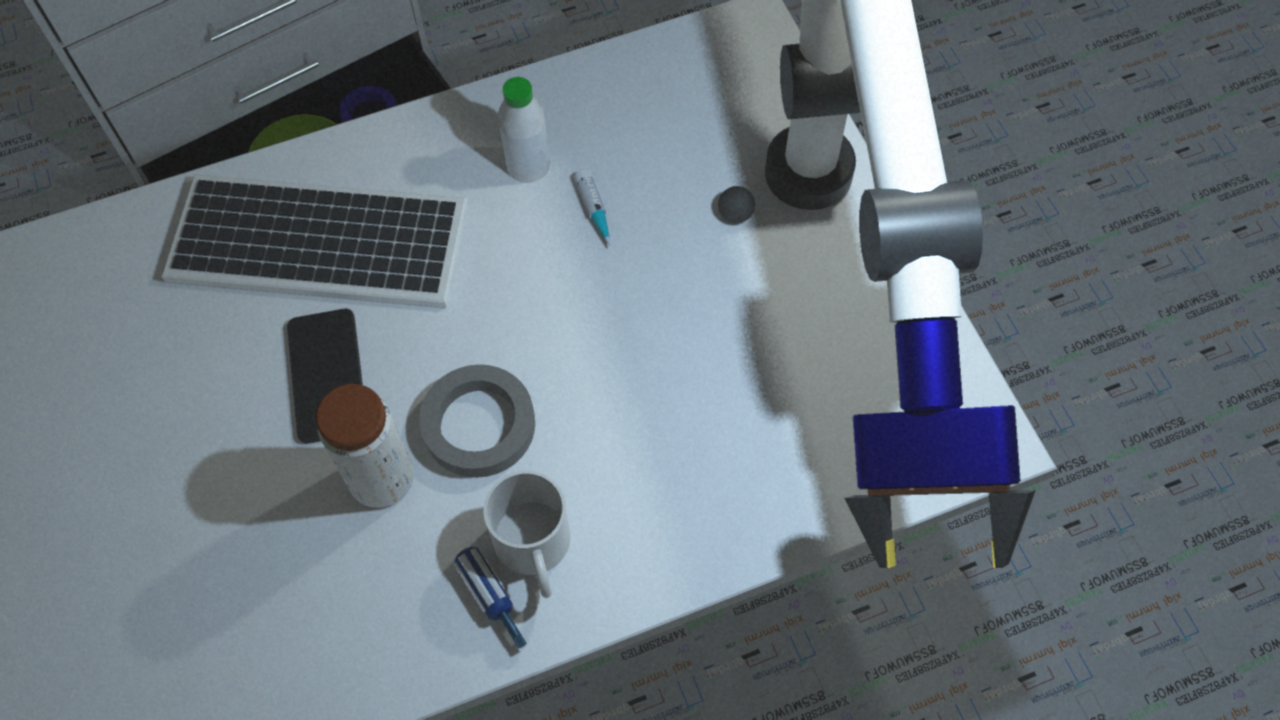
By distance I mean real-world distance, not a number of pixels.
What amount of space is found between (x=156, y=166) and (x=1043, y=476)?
5.932 feet

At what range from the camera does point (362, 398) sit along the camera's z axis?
1131mm

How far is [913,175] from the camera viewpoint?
1.002 m

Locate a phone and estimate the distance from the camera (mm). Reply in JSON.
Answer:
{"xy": [321, 363], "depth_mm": 1309}

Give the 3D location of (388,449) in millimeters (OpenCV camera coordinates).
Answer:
(-224, 80, 1155)

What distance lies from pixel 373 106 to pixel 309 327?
4.428ft

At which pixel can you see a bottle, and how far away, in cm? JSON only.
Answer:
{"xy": [523, 132], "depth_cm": 133.6}

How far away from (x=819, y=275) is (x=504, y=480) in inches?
16.23

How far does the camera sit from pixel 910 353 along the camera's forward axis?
99.9 centimetres

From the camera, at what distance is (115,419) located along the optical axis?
1.292m

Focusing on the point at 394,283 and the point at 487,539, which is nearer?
the point at 487,539

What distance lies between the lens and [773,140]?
55.04 inches

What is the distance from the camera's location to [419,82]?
2.604 metres

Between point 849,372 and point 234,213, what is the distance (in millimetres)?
670

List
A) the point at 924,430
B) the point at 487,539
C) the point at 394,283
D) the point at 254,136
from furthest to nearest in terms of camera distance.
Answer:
1. the point at 254,136
2. the point at 394,283
3. the point at 487,539
4. the point at 924,430

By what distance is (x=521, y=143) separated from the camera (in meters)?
1.352

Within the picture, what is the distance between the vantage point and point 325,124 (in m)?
2.489

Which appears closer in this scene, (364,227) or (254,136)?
(364,227)

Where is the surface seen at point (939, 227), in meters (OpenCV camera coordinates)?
(0.228, -0.101, 0.985)
